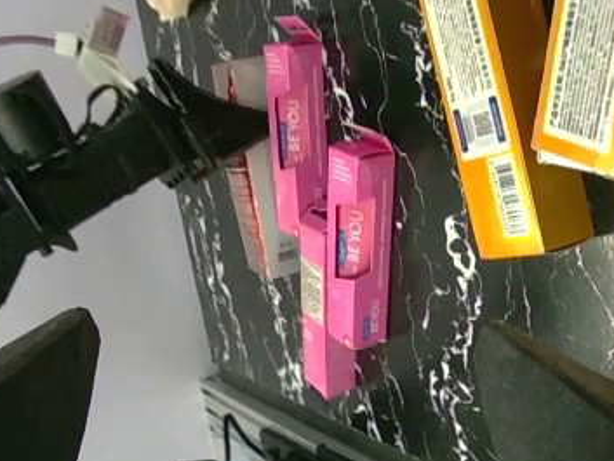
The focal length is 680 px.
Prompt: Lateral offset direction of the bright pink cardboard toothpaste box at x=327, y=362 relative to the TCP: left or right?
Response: right

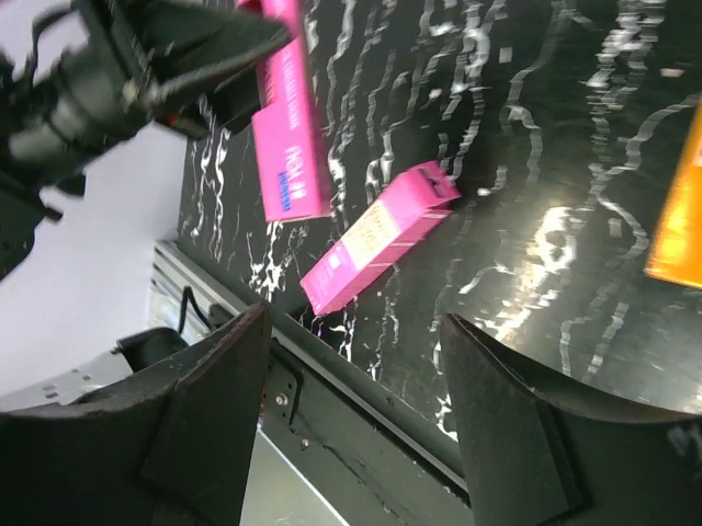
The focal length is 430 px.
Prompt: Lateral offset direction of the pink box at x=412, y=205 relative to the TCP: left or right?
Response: right

